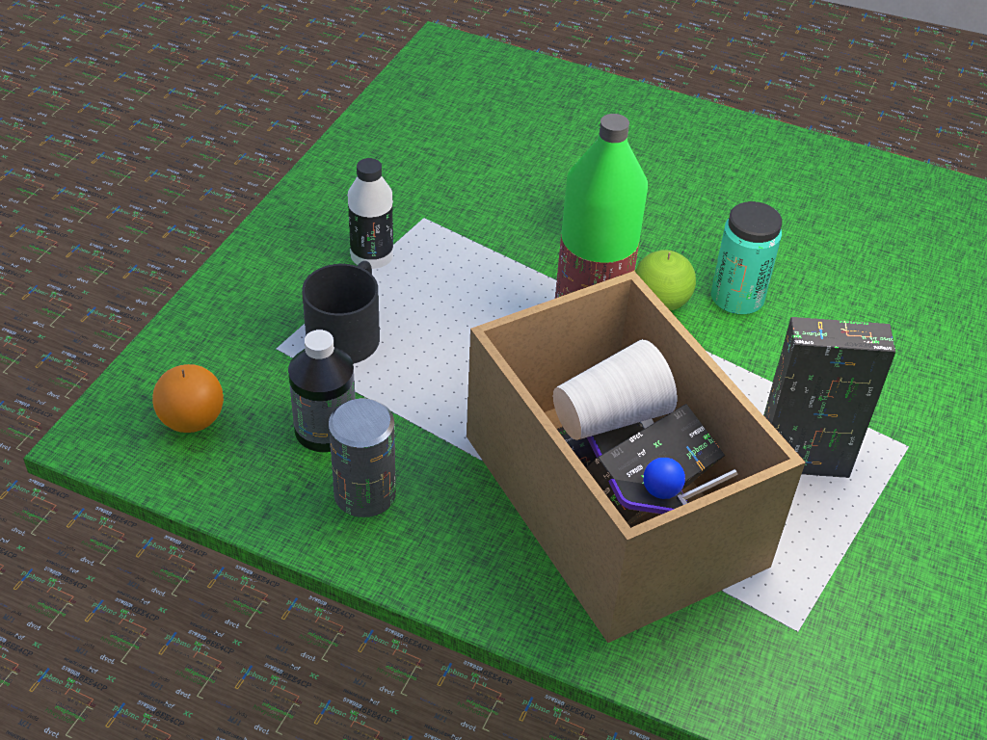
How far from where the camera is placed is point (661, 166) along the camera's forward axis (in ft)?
6.063

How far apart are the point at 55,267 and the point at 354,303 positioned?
1664mm

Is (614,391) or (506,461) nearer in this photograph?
(614,391)

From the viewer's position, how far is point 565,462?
1258 mm

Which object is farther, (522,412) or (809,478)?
(809,478)

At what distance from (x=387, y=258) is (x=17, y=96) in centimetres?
219.2

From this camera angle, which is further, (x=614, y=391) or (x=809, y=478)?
(x=809, y=478)

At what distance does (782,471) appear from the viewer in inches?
49.27

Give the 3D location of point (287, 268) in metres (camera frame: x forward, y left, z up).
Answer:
(1.673, 0.258, 0.128)

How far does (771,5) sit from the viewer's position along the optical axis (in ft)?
12.938

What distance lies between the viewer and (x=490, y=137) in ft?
6.162

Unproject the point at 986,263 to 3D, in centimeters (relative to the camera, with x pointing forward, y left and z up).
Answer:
(173.2, -64.1, 13.8)

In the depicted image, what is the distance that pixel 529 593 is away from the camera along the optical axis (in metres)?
1.351

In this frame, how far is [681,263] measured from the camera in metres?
1.607

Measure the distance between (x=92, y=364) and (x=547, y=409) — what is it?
1.603 meters

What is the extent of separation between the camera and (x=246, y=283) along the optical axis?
165.0 centimetres

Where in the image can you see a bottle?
[370,216]

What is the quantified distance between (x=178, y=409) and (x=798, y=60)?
276.0 centimetres

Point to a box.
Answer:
(829, 389)
